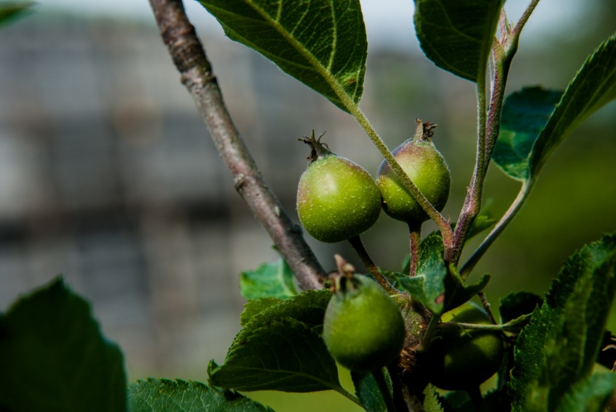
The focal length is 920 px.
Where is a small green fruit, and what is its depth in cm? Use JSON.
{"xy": [336, 196], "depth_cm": 24.9}
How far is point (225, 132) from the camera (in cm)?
30.9
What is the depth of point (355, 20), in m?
0.24
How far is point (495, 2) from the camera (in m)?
0.22
